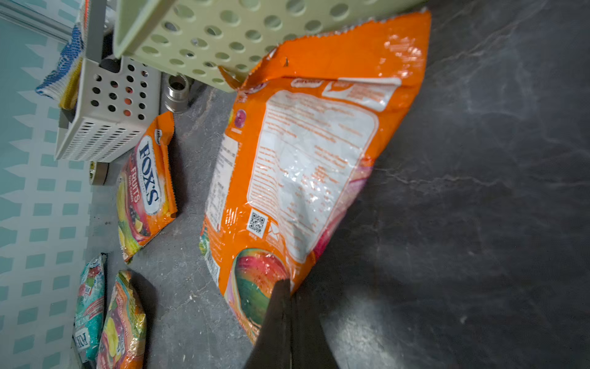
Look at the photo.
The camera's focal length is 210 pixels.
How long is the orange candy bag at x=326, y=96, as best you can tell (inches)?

6.1 inches

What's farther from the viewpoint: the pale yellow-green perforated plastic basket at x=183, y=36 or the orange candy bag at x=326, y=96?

the pale yellow-green perforated plastic basket

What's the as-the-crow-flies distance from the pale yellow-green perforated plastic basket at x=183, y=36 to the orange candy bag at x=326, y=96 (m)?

0.093 metres

